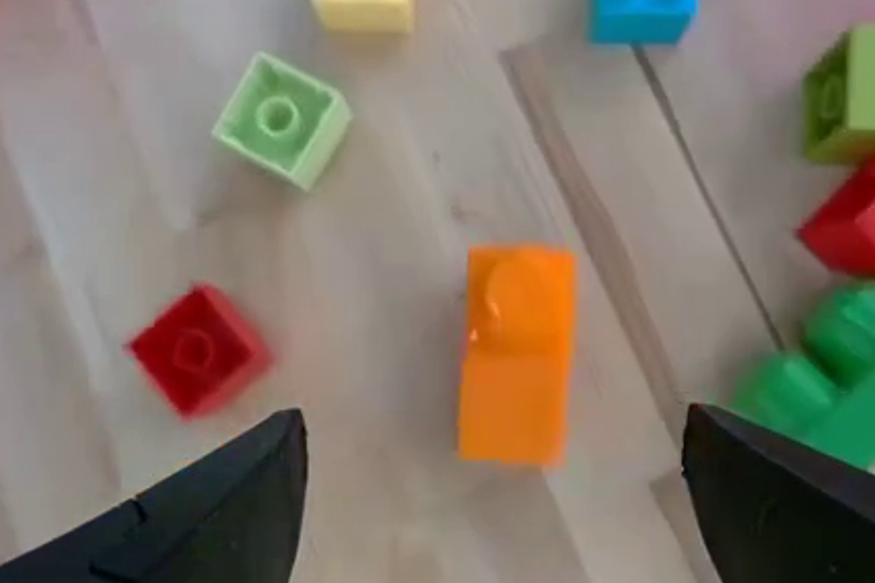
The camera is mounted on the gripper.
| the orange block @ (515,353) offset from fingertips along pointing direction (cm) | 8 |
